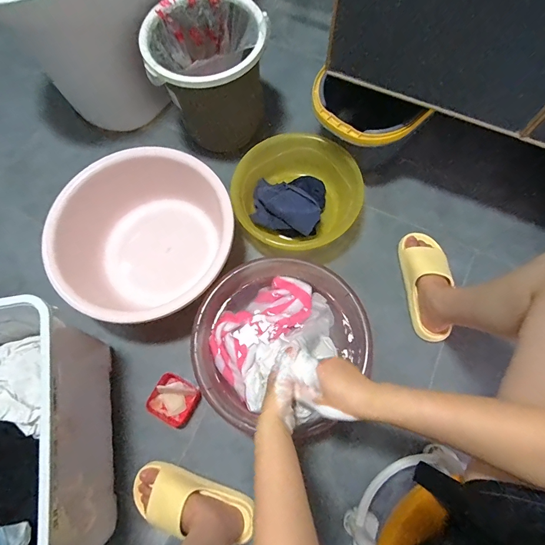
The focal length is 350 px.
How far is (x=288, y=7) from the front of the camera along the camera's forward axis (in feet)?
3.60

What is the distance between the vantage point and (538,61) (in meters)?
0.55

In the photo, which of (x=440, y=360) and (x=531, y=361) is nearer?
(x=531, y=361)

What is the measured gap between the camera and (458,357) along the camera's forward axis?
29.29 inches

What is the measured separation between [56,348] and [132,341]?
0.16 m

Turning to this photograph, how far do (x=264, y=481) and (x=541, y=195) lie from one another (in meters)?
0.79

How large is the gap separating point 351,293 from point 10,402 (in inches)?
24.05

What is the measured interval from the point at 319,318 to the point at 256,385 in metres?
0.19

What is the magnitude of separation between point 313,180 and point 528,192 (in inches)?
18.52

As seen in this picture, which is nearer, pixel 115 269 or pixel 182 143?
pixel 115 269

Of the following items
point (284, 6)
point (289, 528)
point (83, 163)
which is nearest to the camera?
point (289, 528)

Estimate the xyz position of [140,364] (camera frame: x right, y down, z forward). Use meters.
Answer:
(-0.296, 0.205, 0.777)

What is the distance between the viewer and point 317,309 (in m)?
0.74

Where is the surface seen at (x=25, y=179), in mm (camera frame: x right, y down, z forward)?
(-679, -255, 953)

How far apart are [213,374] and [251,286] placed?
19.2 cm

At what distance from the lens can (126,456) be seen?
715mm

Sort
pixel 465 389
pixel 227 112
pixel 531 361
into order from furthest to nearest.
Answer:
pixel 227 112 → pixel 465 389 → pixel 531 361

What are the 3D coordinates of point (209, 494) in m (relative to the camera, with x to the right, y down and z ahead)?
(-0.120, 0.426, 0.666)

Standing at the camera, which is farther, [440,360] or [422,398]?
[440,360]

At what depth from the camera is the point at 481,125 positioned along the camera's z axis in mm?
643

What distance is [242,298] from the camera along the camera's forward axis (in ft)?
2.39

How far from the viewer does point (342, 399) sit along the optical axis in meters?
0.44

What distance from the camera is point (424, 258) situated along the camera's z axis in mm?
765
